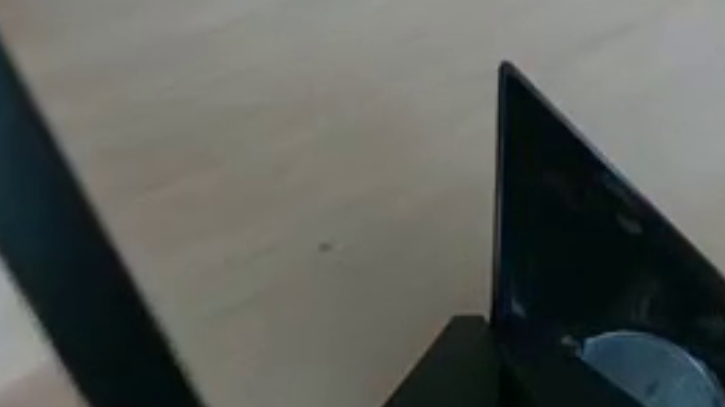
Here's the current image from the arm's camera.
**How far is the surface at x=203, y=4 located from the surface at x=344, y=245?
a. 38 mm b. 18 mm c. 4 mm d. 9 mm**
a.

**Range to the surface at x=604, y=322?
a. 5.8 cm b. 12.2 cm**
b.

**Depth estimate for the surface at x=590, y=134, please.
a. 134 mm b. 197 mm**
a.

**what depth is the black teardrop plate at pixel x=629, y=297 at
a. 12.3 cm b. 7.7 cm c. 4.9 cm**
a.

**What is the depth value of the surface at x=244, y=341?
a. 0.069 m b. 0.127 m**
b.

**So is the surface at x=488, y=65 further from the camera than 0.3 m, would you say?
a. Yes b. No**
b.

